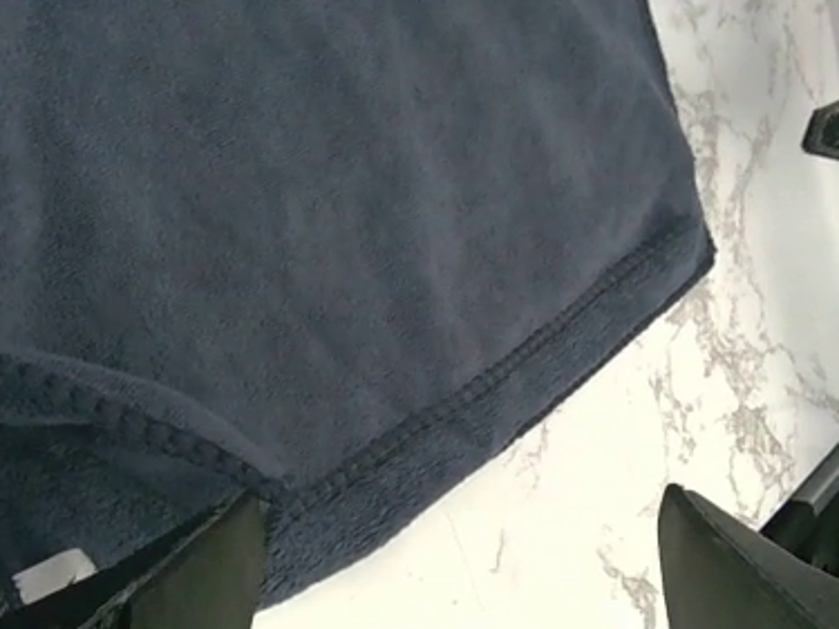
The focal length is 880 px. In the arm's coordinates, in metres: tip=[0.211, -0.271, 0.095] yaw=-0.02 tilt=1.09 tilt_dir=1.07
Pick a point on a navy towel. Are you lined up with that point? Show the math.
Navy towel: pixel (171, 189)
Going straight down, the gripper lands at: (227, 490)
Offset right in the image ≈ -0.017 m
Offset up in the image ≈ 0.069 m
Image right, in the arm's axes = (cos(yaw), sin(yaw)) = (cos(-0.02), sin(-0.02)) = (1.000, -0.020)
Image up, in the arm's axes = (-sin(yaw), cos(yaw)) = (0.020, 1.000)
Move = offset right × image right + offset up × image up = -0.017 × (1.000, -0.020) + 0.069 × (0.020, 1.000) = (-0.016, 0.069) m
Target = tip + move = (0.211, -0.271) + (-0.016, 0.069) = (0.195, -0.202) m
Length of the move = √((-0.016)² + 0.069²) = 0.071 m
Lined up (within 0.02 m)? 0.071 ≥ 0.02, so no
